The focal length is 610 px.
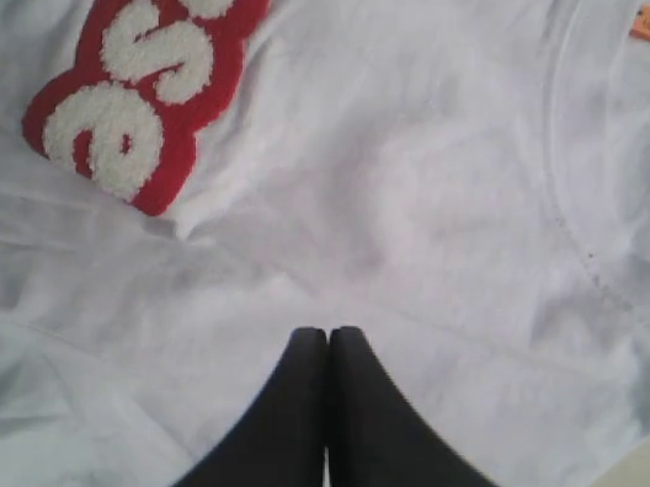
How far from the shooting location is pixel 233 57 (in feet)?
0.785

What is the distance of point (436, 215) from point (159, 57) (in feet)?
0.422

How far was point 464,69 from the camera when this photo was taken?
8.90 inches

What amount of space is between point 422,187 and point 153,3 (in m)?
0.134

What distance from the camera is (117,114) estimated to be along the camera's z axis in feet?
0.803

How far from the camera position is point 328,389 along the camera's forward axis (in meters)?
0.098

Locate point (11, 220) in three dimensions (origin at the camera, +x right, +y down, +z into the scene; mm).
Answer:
(-127, -9, 248)

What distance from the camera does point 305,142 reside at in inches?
9.20

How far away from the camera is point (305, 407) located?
8.7cm

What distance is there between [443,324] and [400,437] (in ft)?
0.481

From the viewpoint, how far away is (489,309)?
0.221 metres

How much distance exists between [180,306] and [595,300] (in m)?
0.152

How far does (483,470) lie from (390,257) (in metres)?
0.081

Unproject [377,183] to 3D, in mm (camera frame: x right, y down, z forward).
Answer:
(20, -23, 229)

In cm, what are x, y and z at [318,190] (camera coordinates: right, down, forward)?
(-0.3, -2.1, 23.2)

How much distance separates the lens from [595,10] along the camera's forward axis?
0.220m

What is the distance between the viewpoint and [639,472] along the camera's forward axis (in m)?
0.211

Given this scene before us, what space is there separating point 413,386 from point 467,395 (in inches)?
0.75
